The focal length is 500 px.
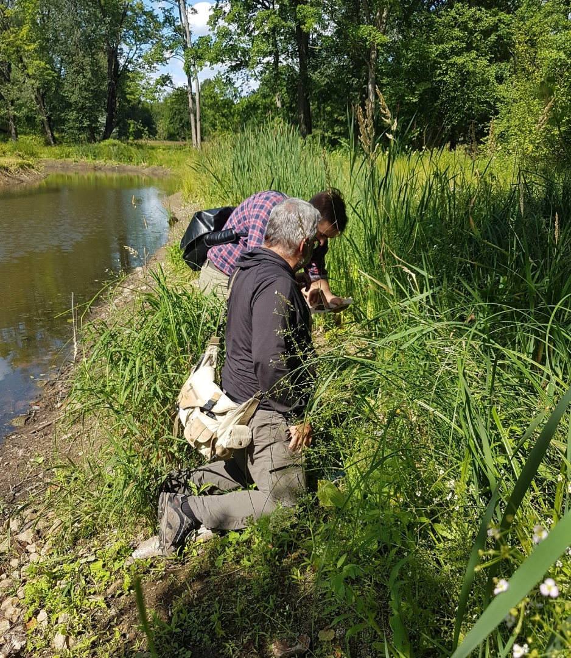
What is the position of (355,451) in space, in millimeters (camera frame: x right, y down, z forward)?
(283, 495, 2020)

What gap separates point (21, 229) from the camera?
11016 mm

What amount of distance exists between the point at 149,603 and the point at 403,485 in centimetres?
127

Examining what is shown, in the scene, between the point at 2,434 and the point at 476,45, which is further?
the point at 476,45

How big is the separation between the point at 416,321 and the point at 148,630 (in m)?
1.73

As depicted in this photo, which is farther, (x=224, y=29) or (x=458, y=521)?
(x=224, y=29)

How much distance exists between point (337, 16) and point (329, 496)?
22.1m

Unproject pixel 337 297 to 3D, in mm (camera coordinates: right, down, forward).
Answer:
(323, -199, 3092)

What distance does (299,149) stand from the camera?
214 inches

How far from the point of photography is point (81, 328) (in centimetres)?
309

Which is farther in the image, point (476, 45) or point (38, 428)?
point (476, 45)

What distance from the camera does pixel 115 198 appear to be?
16031mm

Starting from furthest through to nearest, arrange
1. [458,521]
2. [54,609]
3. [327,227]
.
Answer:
1. [327,227]
2. [54,609]
3. [458,521]

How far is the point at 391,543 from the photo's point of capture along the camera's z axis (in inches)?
59.1

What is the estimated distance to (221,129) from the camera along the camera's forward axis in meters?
12.0

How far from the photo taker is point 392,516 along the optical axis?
5.19 feet

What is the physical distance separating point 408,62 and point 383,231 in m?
21.4

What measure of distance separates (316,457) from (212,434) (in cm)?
51

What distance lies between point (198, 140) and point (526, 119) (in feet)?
84.0

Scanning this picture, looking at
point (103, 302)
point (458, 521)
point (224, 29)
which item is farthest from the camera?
point (224, 29)

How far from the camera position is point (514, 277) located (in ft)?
7.73

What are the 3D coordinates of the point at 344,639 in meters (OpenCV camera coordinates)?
(0.21, 1.10, 1.76)

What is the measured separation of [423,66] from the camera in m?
21.1
